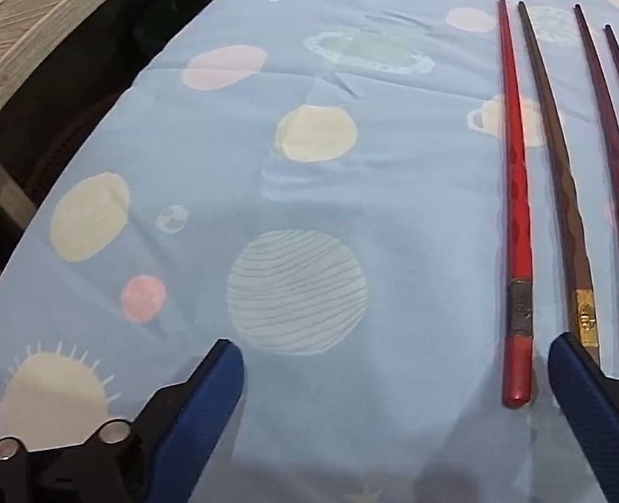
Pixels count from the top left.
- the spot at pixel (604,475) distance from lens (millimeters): 67
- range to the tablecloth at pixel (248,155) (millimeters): 181
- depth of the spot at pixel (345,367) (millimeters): 128
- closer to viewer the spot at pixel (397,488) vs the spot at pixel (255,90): spot at pixel (397,488)
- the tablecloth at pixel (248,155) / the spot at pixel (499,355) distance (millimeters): 126
